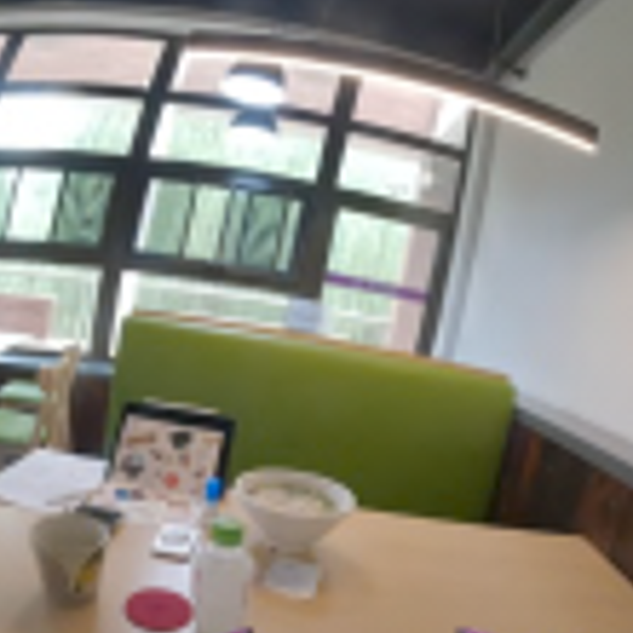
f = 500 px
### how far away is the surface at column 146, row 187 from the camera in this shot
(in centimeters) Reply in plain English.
The surface at column 146, row 187 sits 332.9 centimeters from the camera.

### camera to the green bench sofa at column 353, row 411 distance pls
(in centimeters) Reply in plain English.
In camera coordinates, the green bench sofa at column 353, row 411 has a depth of 154.6 centimeters.

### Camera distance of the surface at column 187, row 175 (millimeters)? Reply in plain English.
Seen from the camera, the surface at column 187, row 175 lies at a depth of 3366 millimeters.

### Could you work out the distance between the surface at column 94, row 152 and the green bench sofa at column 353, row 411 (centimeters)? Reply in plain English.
The 3D distance between the surface at column 94, row 152 and the green bench sofa at column 353, row 411 comes to 284.2 centimeters.

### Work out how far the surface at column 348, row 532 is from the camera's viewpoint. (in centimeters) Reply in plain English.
Relative to the camera, the surface at column 348, row 532 sits at a depth of 87.1 centimeters.

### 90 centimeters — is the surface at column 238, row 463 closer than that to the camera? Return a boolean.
false

